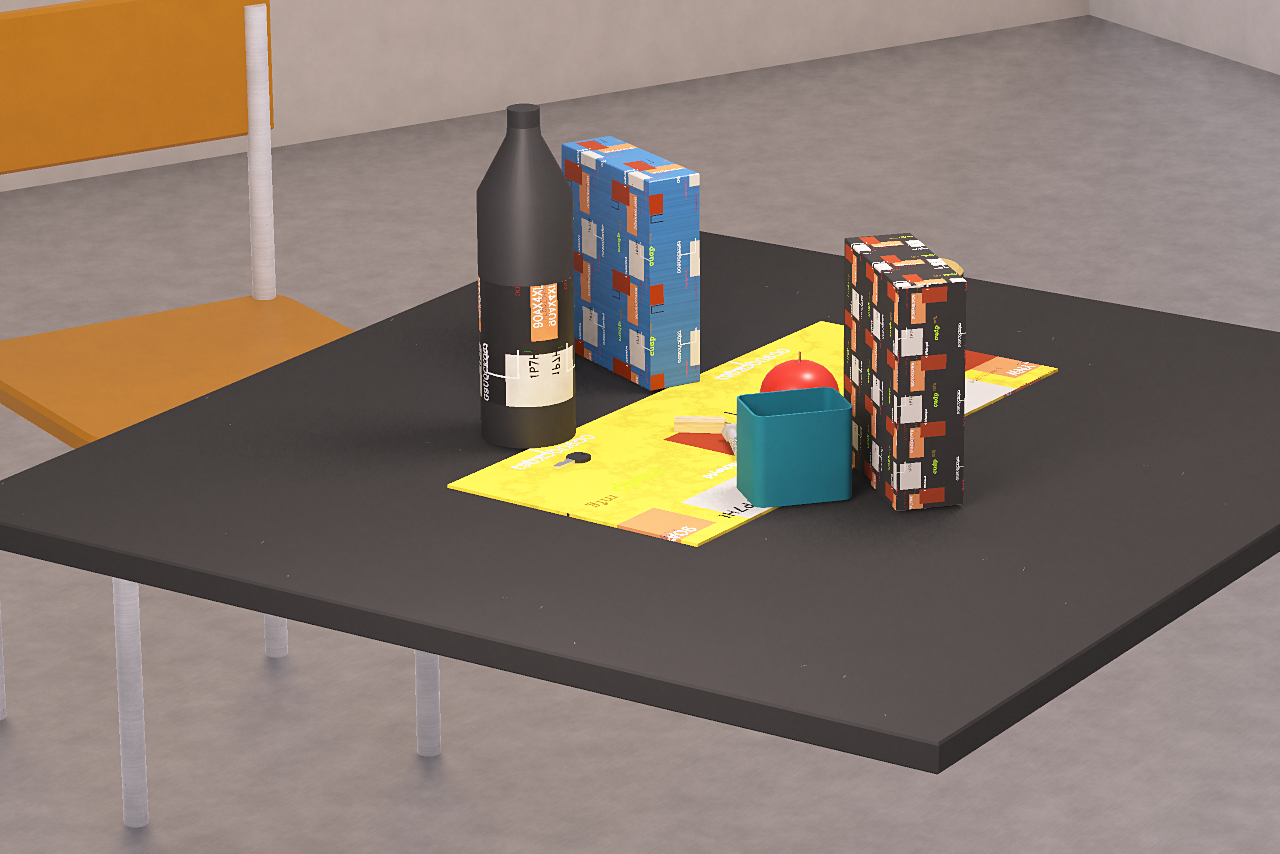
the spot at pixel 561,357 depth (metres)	4.27
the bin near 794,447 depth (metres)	4.11
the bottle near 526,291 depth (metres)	4.23
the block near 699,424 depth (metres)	4.32
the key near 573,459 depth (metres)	4.24
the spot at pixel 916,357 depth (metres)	4.07
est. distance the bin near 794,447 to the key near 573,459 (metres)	0.24
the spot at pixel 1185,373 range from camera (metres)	4.49
